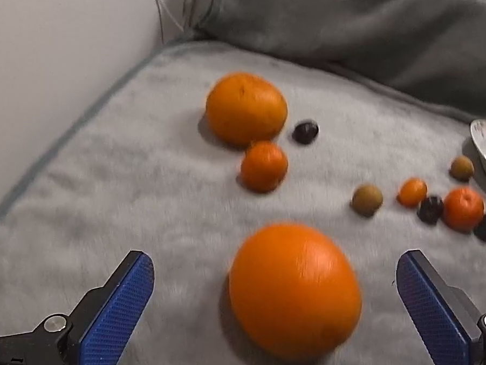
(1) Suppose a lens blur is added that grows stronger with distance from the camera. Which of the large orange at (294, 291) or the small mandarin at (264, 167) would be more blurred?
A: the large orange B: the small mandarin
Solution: B
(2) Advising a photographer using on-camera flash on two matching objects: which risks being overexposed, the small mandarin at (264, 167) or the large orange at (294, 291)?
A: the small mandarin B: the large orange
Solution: B
